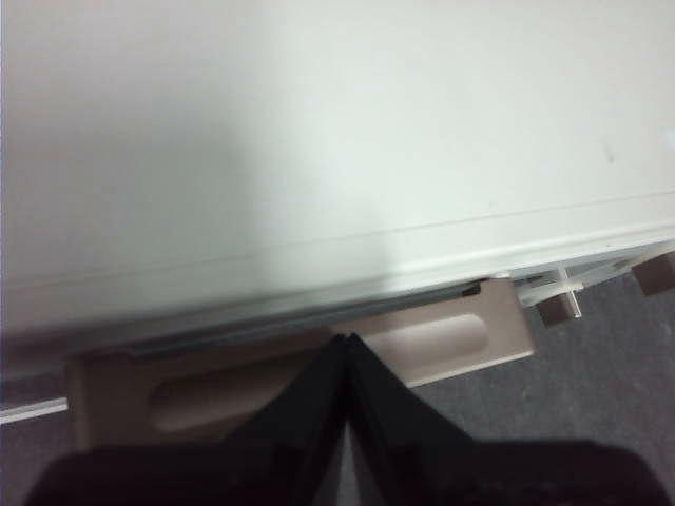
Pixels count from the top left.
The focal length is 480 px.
Is the beige bar handle at [443, 342] located on the left relative to the gripper in this image?
Answer:
no
What's the forward offset of the beige bar handle at [443, 342] from the fingertips along the tool axis? (Unit: mm) Roughly is fine.
Answer:
approx. 21 mm
